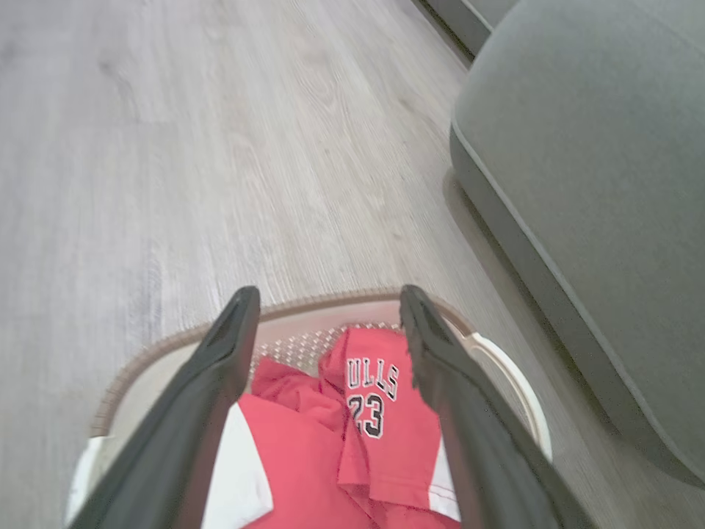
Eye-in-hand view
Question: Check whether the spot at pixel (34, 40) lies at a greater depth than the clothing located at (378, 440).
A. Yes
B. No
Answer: A

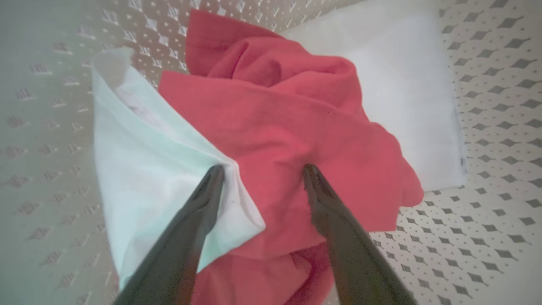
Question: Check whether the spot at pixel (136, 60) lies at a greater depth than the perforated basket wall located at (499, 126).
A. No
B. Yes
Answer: A

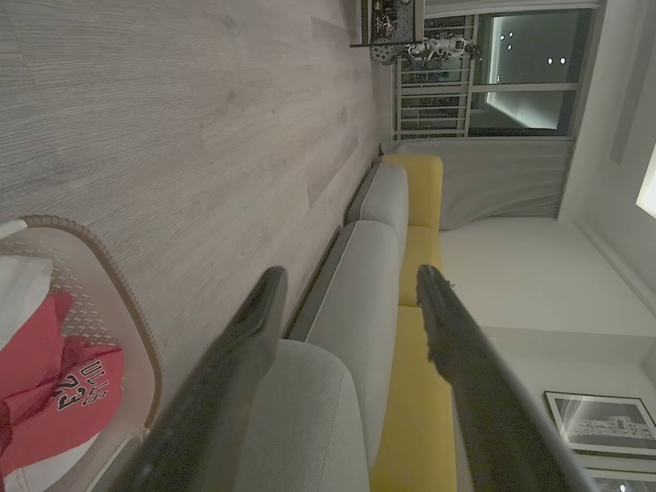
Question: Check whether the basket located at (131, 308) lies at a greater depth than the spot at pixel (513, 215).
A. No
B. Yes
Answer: A

